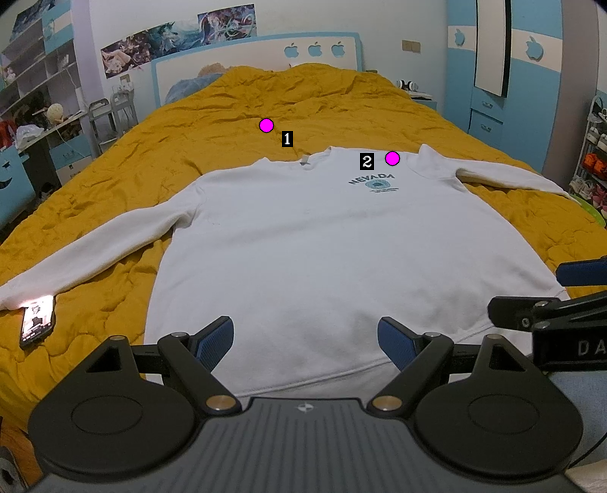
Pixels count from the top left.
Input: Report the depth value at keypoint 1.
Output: 0.933m
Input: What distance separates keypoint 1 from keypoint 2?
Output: 0.530m
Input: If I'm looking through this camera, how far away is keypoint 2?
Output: 0.607m
